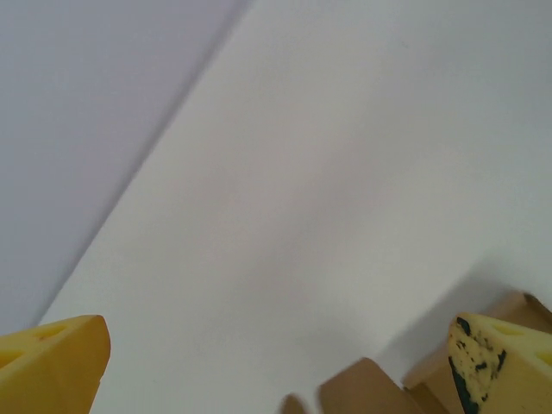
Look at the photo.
Operator: I'd like the distance from the camera to pixel (113, 96). Report lengths in centimetres. Roughly is fine. Digits only.
Robot: 41
Operator: I'd like the distance from the camera to pixel (178, 218). Report lengths in centimetres. Roughly is fine. Digits only.
Robot: 44
Operator: I'd like the distance from the camera to pixel (207, 332). Report lengths in centimetres. Roughly is fine. Digits only.
Robot: 38
Operator: I'd like the distance from the camera to pixel (32, 364). Report lengths in centimetres. Roughly is fine. Digits only.
Robot: 7
Operator: I'd like the distance from the camera to pixel (161, 346). Report lengths in centimetres. Roughly is fine. Digits only.
Robot: 41
Operator: I'd like the distance from the camera to pixel (84, 320). Report lengths in centimetres. Roughly is fine. Digits only.
Robot: 9
Operator: For this image, determine the depth of pixel (123, 87). Report lengths in centimetres. Roughly is fine. Digits only.
Robot: 42
